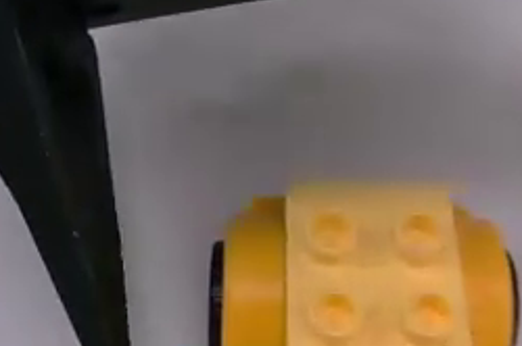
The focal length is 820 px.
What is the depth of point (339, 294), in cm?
14.4
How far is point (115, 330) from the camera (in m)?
0.15
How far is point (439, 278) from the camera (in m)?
0.15
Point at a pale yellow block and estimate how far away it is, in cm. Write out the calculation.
Location: (376, 288)
Edges: (287, 275), (462, 275)
Size in pixels = 462 - 287 = 175 px
Actual size: about 3.1 cm
Distance = focal length * actual size / size in pixels = 820 * 3.1 / 175 = 14.5 cm
